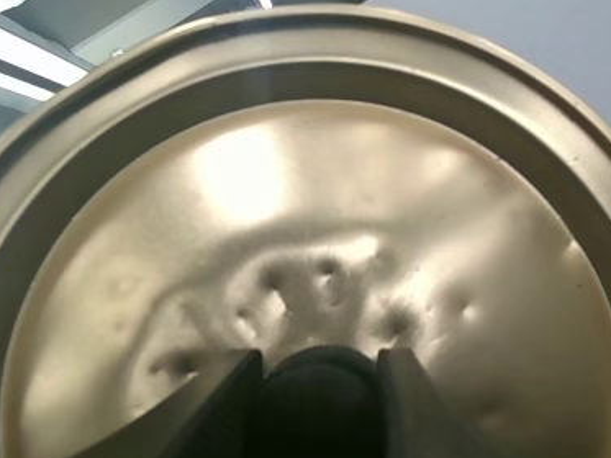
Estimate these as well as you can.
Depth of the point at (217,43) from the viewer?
14.5 cm from the camera.
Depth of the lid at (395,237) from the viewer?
13.9 cm from the camera.
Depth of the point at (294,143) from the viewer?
14.6 cm from the camera.
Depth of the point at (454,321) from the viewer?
13.5 cm from the camera.
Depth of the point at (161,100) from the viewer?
14.4 cm from the camera.
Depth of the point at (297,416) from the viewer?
11.9 cm from the camera.
